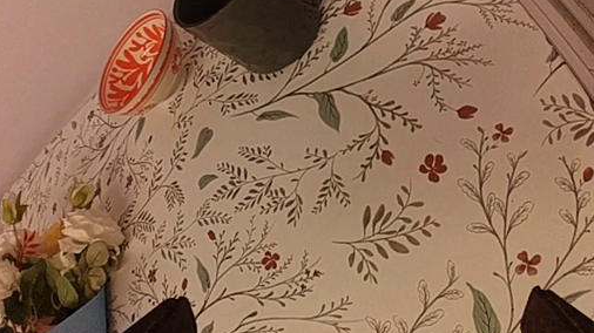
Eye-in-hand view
What is the full left/right, up/down, forward/back move of the jaws toward the mug near 250,1, in centimeters? Digits only. Count right and down and forward as positive.
=> -6.9, -5.0, 20.2
how far is the flowers near 46,256 in front of gripper along the direction its pointing
In centimeters, please. Digits only.
=> 15.7
Is the flowers near 46,256 further left than the gripper is? Reply YES or NO.
=> YES.
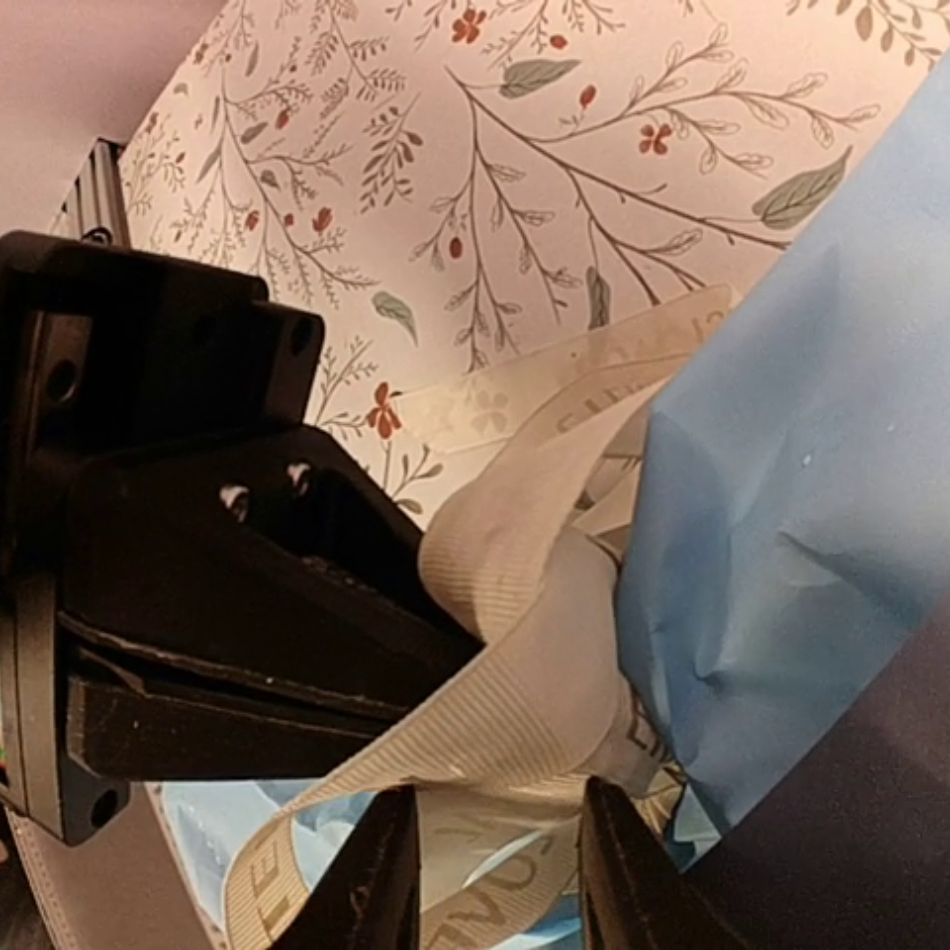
What is the full left/right, up/down, forward/back move of the jaws toward the ribbon near 527,634, in centimeters? Digits only. Count right and down and forward as positive.
=> 0.3, -3.4, 0.4
